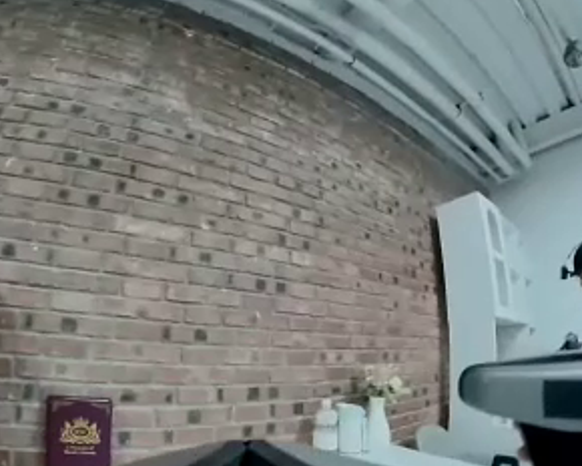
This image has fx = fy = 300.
<question>Order point 324,71 and point 83,37 by distance to the camera: which is closest? Return JSON.</question>
<answer>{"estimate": "point 83,37"}</answer>
<question>Order point 183,268 and point 492,302 by distance to the camera: which is closest? Return JSON.</question>
<answer>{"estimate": "point 183,268"}</answer>
<question>Order point 153,434 and point 241,258 by distance to the camera: which is closest? Return JSON.</question>
<answer>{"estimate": "point 153,434"}</answer>
<question>Report the depth value at point 199,284. I need it in millimetres. Return JSON.</question>
<answer>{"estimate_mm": 845}</answer>
<question>What is the distance between point 153,434 and point 241,258, measured point to point? I need it in millimetres. Return JSON.</question>
<answer>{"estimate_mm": 589}</answer>
